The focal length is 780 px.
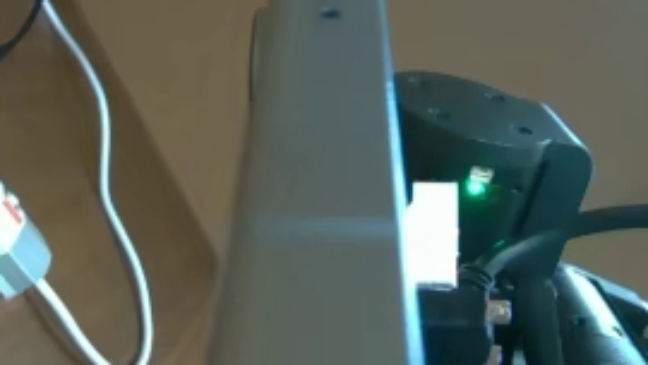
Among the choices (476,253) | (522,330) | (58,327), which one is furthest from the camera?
(58,327)

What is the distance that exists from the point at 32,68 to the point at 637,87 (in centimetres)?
65.0

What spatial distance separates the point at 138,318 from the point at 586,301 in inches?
18.42

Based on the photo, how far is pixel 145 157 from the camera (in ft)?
2.96

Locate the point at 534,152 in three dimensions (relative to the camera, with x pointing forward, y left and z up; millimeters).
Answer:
(236, -63, 8)

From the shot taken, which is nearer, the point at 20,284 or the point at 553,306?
the point at 553,306

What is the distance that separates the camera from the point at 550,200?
24.8 cm

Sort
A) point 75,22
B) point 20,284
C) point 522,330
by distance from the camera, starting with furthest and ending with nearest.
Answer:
point 75,22 > point 20,284 > point 522,330

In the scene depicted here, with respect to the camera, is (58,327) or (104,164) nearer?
(58,327)

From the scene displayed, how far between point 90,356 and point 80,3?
0.52 meters

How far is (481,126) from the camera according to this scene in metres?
0.24

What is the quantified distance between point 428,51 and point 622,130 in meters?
0.24

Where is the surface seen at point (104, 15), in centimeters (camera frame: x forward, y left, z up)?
(93.8, 25.9, 19.4)

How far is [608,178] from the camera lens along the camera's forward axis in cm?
92.3

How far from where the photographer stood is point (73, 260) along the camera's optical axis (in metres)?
0.62

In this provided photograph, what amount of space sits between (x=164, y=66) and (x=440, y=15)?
1.071 ft

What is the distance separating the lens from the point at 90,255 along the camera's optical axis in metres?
0.65

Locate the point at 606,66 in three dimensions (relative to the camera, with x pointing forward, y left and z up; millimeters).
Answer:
(901, -318, 129)

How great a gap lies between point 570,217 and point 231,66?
28.40 inches

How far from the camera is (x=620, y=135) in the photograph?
2.999 ft

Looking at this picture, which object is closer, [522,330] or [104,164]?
[522,330]

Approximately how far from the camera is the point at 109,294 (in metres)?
0.65

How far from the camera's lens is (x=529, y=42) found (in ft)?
2.96
